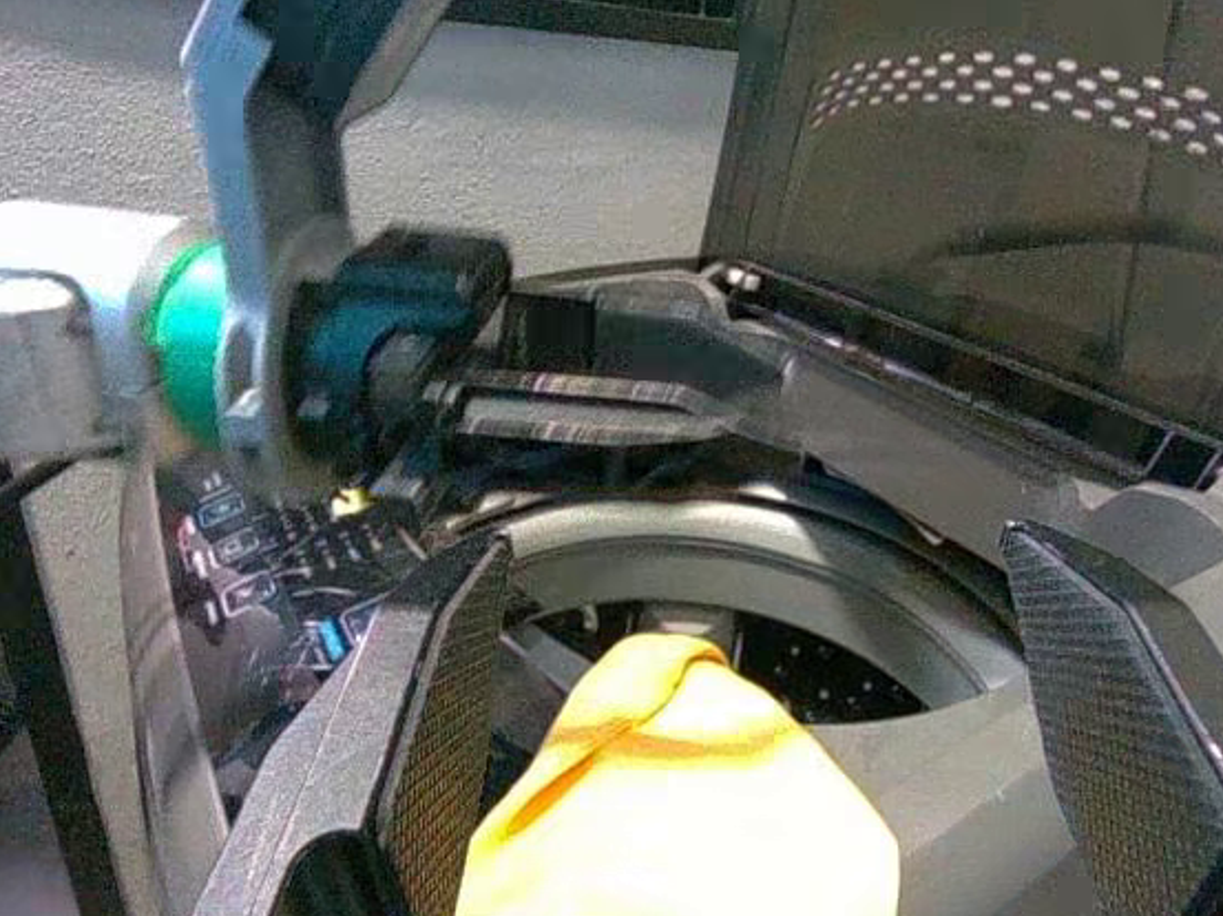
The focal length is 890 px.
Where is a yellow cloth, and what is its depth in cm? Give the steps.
Position in the image: (669, 806)
Opposite edges: (494, 807), (872, 807)
Span in pixels = 872 - 494 = 378 px
Actual span ≈ 8.4 cm
Depth = focal length × actual span / span in pixels = 890 × 8.4 / 378 = 19.8 cm
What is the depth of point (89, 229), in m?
0.190
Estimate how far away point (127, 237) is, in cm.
18.8
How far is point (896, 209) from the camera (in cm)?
52.5
